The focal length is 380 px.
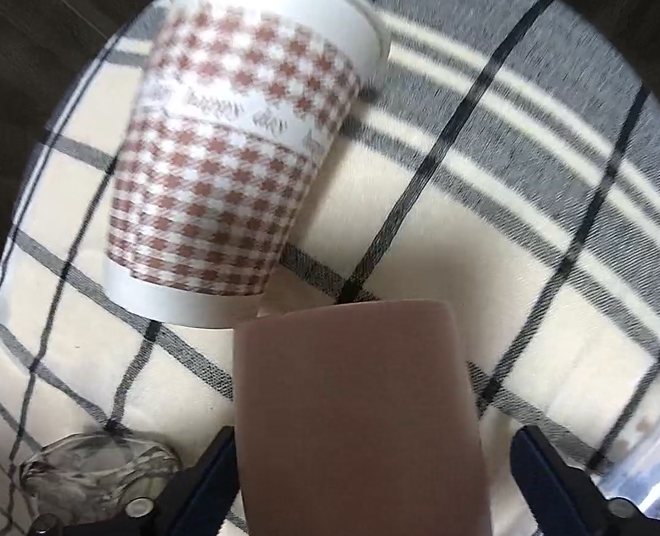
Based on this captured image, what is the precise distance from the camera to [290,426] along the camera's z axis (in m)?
0.075

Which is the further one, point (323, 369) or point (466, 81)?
point (466, 81)

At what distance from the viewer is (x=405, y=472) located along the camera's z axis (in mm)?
69

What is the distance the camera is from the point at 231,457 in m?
0.096

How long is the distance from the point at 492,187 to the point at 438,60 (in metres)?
0.062

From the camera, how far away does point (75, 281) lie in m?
0.157

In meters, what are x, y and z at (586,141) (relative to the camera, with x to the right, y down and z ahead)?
(0.106, -0.060, 0.127)

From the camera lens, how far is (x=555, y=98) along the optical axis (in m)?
0.130

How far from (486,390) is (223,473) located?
0.098 m

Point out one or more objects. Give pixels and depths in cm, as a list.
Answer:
- brown cup [366, 477]: 6.9 cm

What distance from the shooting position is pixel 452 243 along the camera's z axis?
0.436 ft

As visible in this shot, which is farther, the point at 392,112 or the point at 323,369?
the point at 392,112

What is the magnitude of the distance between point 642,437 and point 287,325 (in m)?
0.161

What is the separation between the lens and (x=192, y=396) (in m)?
0.143

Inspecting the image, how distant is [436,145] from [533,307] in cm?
7.3

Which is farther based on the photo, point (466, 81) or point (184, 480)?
point (466, 81)

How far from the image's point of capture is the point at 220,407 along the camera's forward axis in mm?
141

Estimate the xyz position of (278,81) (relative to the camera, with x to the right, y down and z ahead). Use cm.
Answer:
(-1.3, -4.5, 8.1)
